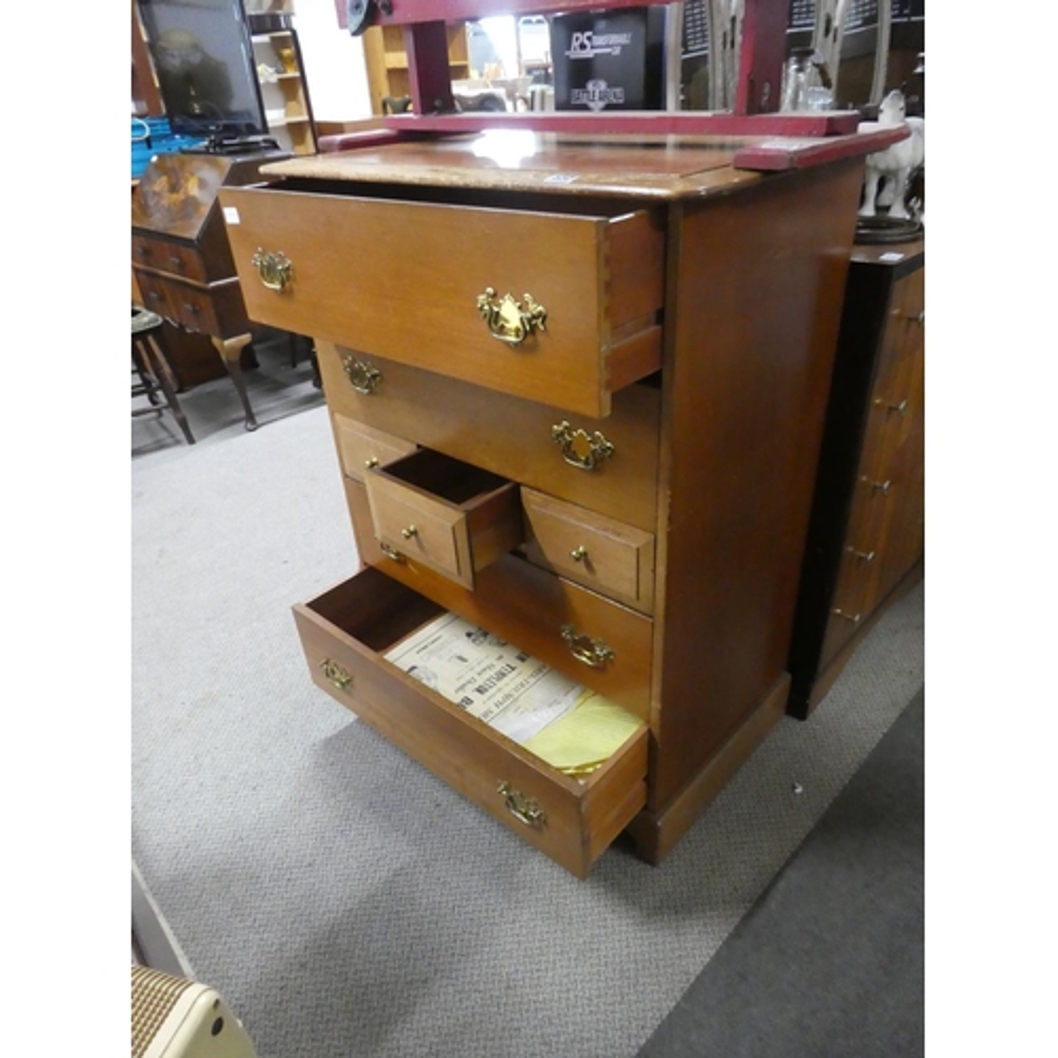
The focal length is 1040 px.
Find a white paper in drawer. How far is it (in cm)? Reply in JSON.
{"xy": [487, 676], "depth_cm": 196.2}
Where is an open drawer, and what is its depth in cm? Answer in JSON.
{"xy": [458, 284], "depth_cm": 133.9}
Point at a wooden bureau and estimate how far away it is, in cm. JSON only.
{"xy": [563, 439], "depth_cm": 153.1}
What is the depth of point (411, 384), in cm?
174.3
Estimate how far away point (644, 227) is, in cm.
125.0
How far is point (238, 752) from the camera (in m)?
2.21
